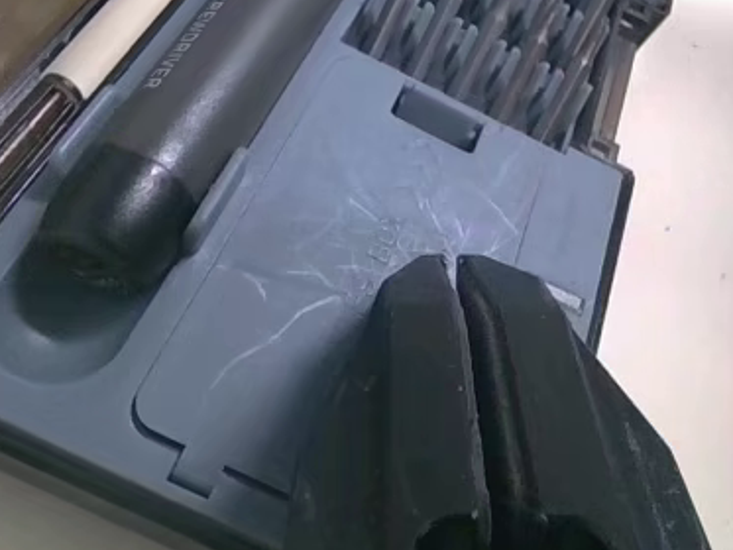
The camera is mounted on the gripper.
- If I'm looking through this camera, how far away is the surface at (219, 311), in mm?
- 96 mm
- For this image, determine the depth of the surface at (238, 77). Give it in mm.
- 110 mm
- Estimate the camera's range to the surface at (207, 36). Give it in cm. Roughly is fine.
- 11 cm
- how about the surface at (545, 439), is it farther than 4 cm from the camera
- Yes
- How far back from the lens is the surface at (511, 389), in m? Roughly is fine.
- 0.07 m
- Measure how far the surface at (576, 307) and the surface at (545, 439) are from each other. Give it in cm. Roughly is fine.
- 5 cm
